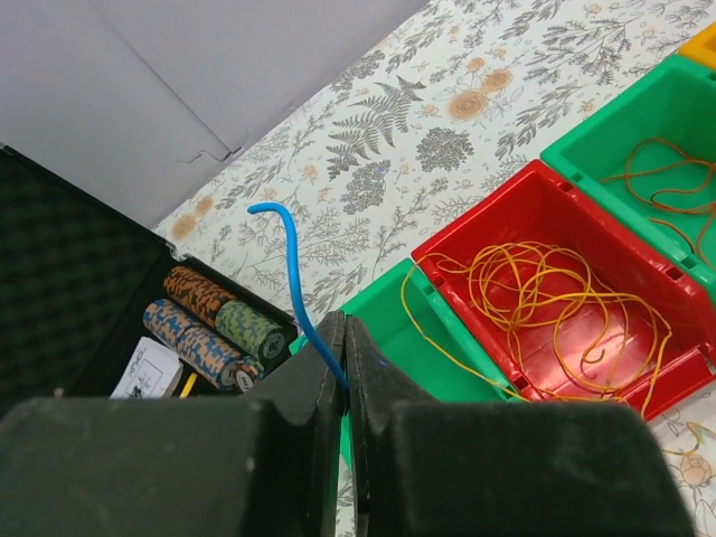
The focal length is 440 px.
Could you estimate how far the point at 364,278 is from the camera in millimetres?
440

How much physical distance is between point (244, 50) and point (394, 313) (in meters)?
0.373

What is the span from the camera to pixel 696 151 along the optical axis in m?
0.344

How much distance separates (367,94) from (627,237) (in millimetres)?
365

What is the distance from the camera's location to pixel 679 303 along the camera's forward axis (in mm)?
264

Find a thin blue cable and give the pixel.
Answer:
(293, 280)

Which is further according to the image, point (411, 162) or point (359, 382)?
point (411, 162)

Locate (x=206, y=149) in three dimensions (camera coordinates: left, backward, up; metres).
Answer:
(0.190, -0.583, 0.164)

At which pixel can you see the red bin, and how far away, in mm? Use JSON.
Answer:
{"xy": [660, 386], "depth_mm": 271}

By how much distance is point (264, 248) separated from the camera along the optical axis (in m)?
0.510

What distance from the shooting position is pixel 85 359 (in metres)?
0.490

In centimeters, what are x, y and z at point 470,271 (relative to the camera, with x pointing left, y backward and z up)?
(-9.8, -35.4, 0.1)

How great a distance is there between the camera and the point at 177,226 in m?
0.593

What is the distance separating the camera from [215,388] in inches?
16.76

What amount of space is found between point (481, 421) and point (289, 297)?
443 millimetres

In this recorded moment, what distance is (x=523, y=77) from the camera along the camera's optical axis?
0.457 metres

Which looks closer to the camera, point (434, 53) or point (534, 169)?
point (534, 169)

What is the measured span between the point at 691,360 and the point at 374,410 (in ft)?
0.946

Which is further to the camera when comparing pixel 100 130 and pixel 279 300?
pixel 100 130
